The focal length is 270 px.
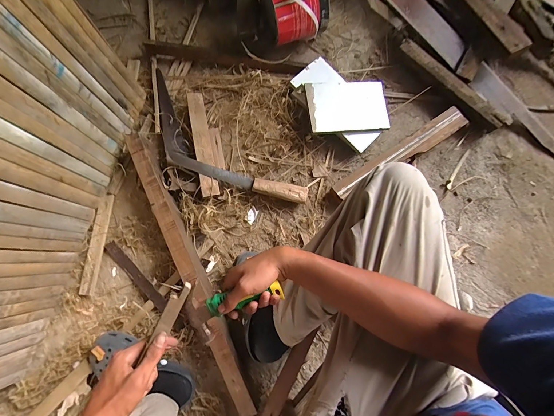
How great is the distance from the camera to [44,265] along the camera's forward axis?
601mm

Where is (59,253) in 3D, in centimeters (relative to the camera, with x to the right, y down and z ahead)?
(-50.4, 10.6, 63.1)

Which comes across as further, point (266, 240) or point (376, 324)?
point (266, 240)

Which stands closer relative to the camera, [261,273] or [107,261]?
[261,273]

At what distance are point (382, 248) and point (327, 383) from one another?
226mm

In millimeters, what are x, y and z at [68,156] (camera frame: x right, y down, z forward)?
(-445, -110, 580)

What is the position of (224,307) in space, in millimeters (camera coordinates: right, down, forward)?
(-79, 150, 411)

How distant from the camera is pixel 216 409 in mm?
643

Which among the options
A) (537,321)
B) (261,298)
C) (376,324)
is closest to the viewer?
(537,321)

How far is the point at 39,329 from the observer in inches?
24.96

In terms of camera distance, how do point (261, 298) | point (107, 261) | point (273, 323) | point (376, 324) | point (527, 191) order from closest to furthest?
point (376, 324) < point (261, 298) < point (273, 323) < point (107, 261) < point (527, 191)

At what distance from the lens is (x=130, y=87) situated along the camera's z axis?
27.79 inches

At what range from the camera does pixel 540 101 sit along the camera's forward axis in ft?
2.704

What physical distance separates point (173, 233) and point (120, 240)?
16.1 centimetres

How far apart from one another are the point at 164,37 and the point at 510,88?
3.568 feet

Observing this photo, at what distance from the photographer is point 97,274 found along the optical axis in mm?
685

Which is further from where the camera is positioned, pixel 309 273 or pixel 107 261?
pixel 107 261

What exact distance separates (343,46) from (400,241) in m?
0.692

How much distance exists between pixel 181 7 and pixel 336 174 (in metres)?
0.743

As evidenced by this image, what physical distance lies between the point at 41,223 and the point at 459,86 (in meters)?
1.104

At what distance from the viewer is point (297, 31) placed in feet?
2.547

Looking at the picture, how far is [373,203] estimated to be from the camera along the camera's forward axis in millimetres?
469

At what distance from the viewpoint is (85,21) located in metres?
0.534
